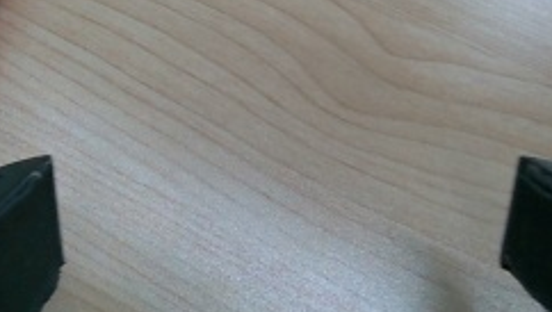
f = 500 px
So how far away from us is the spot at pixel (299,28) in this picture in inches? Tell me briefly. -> Looks like 6.1 in.
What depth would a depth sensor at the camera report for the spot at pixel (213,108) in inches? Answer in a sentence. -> The spot at pixel (213,108) sits about 5.5 in away.
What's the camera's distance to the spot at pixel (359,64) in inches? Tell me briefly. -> 5.9 in, roughly.
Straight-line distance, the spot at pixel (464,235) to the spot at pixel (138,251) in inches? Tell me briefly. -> Best guess: 3.1 in.
